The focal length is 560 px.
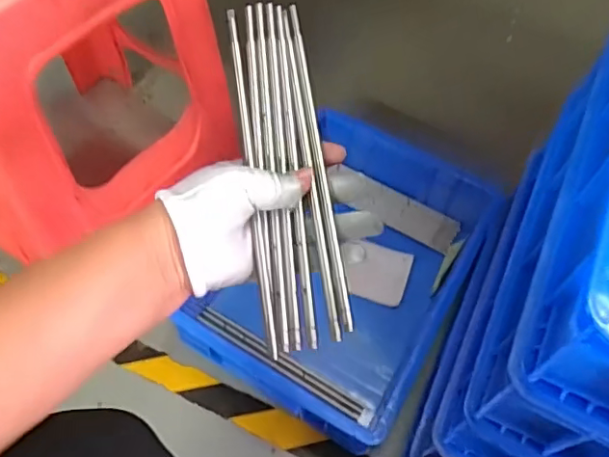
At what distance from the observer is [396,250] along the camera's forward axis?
84.9 centimetres

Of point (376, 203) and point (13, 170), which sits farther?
point (376, 203)

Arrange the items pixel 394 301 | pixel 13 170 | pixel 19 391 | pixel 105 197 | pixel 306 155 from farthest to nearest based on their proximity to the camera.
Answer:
pixel 394 301, pixel 105 197, pixel 13 170, pixel 306 155, pixel 19 391

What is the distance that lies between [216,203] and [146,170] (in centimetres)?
39.0

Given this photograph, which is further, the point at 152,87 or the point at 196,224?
the point at 152,87

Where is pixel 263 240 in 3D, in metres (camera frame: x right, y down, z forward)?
(-0.028, 0.008, 0.381)

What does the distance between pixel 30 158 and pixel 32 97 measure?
64 millimetres

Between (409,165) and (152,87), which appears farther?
(152,87)

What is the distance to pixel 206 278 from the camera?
354 mm

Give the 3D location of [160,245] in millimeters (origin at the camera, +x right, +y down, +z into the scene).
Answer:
(-88, 10, 338)

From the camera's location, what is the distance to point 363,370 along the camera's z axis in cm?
77.2

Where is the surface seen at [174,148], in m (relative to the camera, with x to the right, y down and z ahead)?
(-0.171, -0.105, 0.731)

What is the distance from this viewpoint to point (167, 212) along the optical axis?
1.107 feet

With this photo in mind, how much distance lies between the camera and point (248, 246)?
37.5 centimetres

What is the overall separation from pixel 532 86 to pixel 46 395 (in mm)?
1131

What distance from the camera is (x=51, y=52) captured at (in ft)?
1.66

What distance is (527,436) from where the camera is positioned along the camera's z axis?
1.385ft

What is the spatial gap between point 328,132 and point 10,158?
47.1 cm

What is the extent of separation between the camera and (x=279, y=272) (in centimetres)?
38.4

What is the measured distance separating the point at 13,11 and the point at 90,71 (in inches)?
20.29

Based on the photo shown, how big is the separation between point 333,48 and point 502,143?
1.659 feet

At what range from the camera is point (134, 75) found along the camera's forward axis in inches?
39.99

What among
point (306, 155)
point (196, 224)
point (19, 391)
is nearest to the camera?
point (19, 391)
